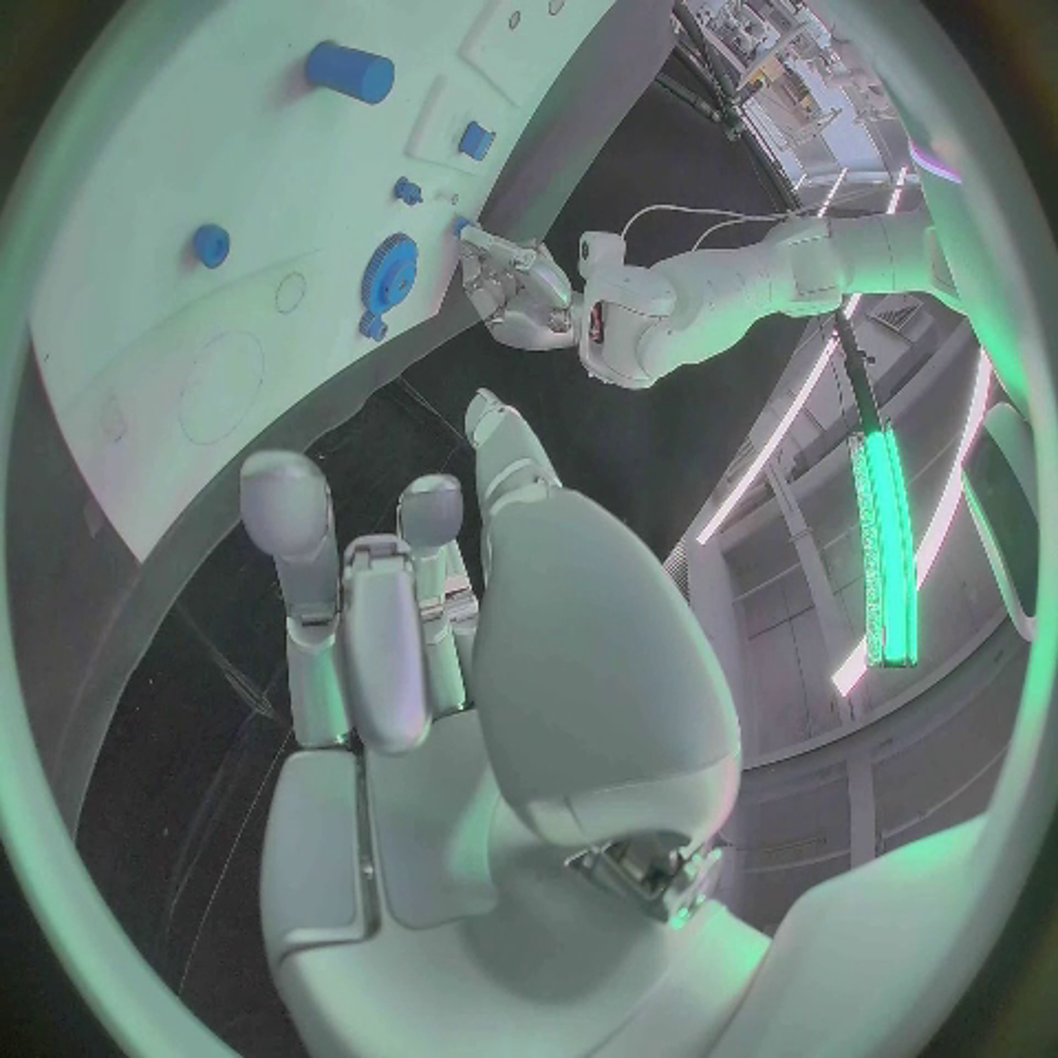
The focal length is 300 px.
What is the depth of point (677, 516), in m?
1.250
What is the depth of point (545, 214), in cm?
47.0
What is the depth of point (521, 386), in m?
1.033
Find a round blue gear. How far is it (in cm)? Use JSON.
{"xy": [389, 270], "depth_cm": 19.0}
